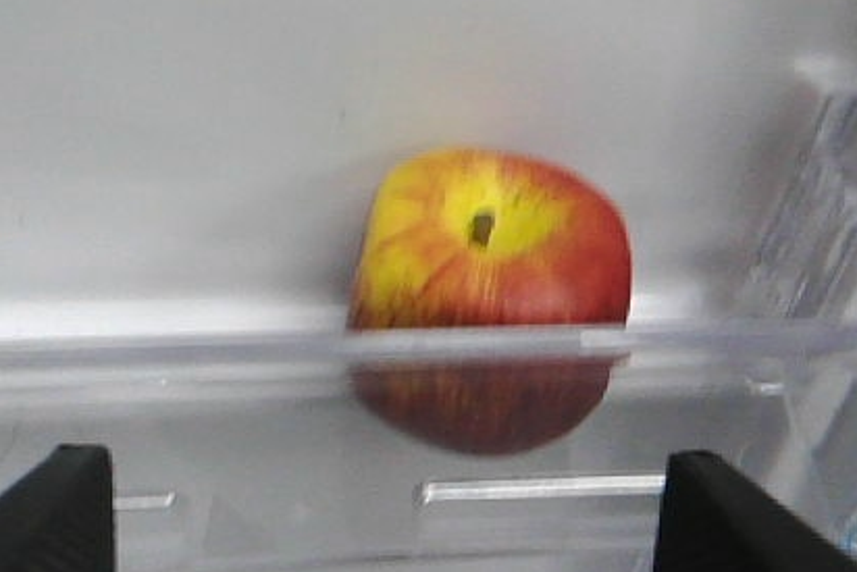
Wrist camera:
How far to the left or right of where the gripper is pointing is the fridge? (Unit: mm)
left 72 mm
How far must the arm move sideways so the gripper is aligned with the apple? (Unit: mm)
right 22 mm
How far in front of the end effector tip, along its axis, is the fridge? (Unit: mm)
approximately 141 mm
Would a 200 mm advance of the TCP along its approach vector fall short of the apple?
no
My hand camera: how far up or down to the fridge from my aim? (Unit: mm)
up 30 mm
